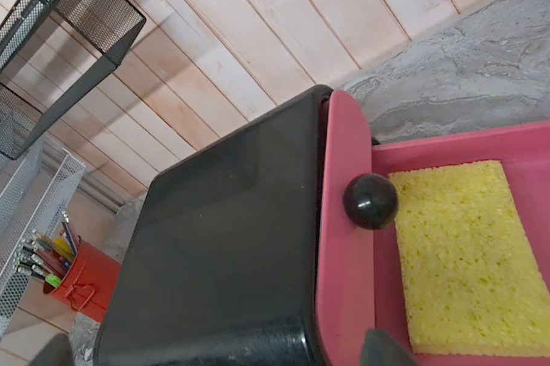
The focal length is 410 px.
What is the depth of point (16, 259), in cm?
63.8
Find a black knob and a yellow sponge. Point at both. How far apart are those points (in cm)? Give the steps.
Black knob: pixel (370, 193), depth ~ 23.6 cm
Yellow sponge: pixel (479, 307), depth ~ 24.0 cm
Gap in the image plane ~ 9.2 cm
Depth gap = 24.0 - 23.6 = 0.4 cm
Straight-line distance = sqrt(gap in the image plane**2 + depth gap**2) = sqrt(9.2**2 + 0.4**2) = 9.2 cm
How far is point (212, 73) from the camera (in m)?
0.695
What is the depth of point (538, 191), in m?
0.294
